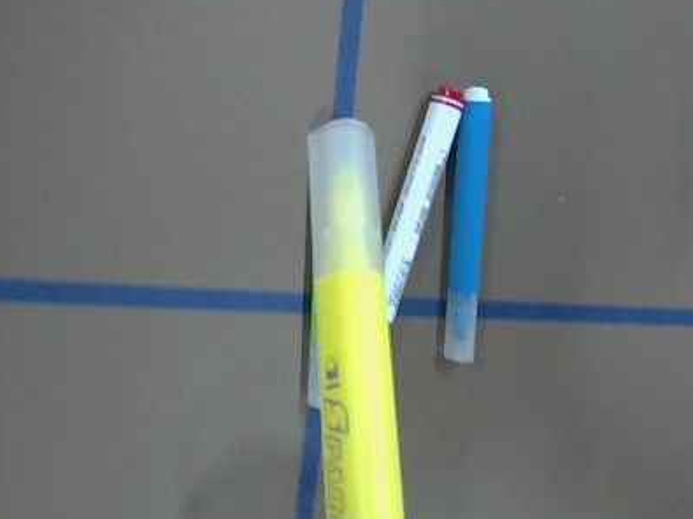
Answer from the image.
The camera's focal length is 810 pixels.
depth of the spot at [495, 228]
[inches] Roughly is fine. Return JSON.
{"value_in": 17}

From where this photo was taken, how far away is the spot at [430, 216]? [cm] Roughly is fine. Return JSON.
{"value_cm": 41}

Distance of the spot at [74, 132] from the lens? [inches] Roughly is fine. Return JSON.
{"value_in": 13}

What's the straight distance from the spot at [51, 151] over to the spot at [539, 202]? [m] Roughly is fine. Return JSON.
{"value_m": 0.24}

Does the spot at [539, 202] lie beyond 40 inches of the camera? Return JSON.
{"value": false}

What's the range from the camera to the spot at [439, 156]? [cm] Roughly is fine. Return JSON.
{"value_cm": 39}

